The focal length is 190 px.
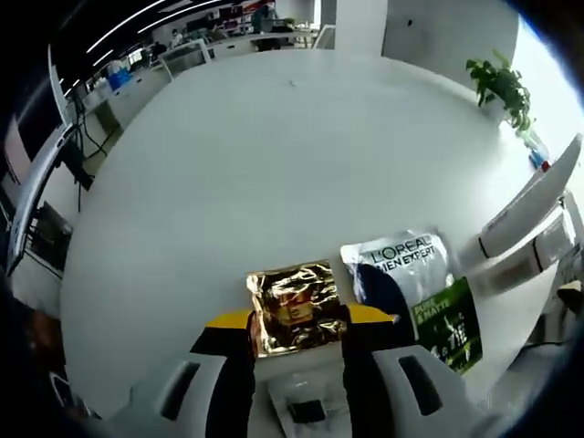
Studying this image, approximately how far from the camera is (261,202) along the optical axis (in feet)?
0.584

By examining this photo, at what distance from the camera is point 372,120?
258 mm

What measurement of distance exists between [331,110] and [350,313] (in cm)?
28.9

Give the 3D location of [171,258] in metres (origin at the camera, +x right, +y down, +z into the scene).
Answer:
(-0.115, 0.037, 0.148)

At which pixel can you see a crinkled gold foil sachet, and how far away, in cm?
(294, 306), 11.9 cm

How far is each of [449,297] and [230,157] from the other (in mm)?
273

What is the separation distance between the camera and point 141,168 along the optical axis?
221 millimetres

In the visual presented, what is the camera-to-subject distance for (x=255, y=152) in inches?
8.52

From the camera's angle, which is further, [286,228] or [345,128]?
[345,128]

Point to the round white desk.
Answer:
(274, 164)

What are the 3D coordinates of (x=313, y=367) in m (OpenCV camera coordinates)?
(0.012, 0.103, 0.105)

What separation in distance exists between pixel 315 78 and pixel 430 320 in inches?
19.20

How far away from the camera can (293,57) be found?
1.718 ft

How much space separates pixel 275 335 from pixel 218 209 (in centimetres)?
12.4

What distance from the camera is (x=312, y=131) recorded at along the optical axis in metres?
0.237

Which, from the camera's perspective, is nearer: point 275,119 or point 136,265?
point 136,265

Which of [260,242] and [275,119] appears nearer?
[260,242]

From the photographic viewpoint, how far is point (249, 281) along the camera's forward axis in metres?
0.128

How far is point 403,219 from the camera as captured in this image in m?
0.165
